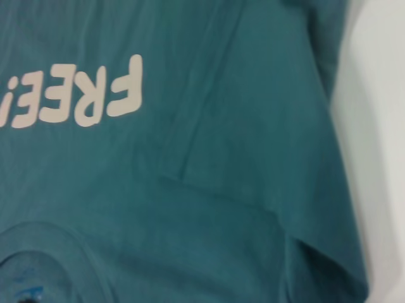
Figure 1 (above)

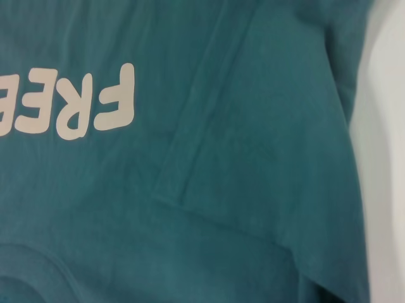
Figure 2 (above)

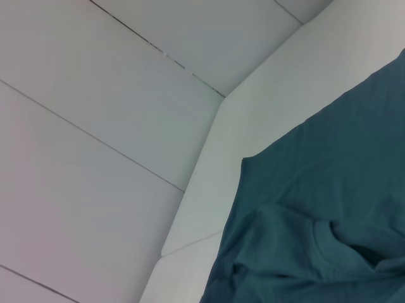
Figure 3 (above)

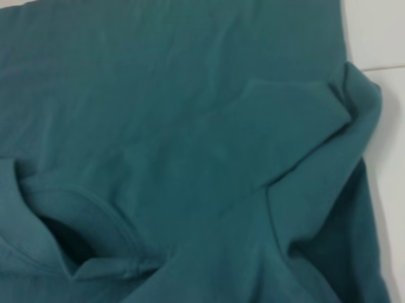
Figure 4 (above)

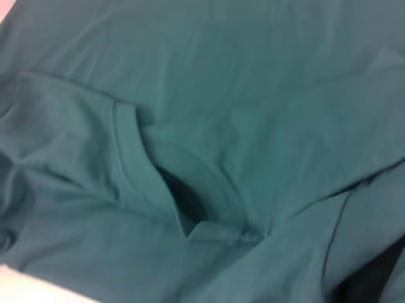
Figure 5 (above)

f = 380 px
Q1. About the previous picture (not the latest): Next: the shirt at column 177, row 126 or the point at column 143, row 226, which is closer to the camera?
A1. the point at column 143, row 226

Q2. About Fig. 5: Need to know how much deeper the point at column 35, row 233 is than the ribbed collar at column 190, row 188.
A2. 5.4 centimetres

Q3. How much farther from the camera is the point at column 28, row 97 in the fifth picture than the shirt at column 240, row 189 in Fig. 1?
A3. 20.1 centimetres

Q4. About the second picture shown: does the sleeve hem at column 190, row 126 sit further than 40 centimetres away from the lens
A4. no

